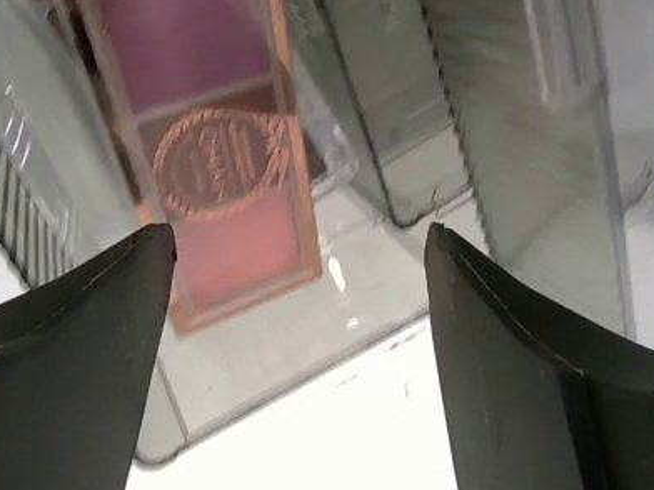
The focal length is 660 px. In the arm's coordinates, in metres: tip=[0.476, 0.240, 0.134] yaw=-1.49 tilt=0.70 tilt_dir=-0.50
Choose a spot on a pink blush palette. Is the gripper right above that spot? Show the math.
Pink blush palette: pixel (211, 140)
Where the gripper would land: (260, 201)
Offset right in the image ~ -0.013 m
Offset up in the image ~ 0.019 m
Image right, in the arm's axes = (cos(yaw), sin(yaw)) = (cos(-1.49), sin(-1.49)) = (0.081, -0.997)
Image up, in the arm's axes = (-sin(yaw), cos(yaw)) = (0.997, 0.081)
Move = offset right * image right + offset up * image up = -0.013 * (0.081, -0.997) + 0.019 * (0.997, 0.081) = (0.018, 0.014) m
Goal = tip + move = (0.476, 0.240) + (0.018, 0.014) = (0.494, 0.254) m
Length of the move = sqrt(0.018**2 + 0.014**2) = 0.023 m
Lined up (within 0.02 m)? 0.023 >= 0.02, so no
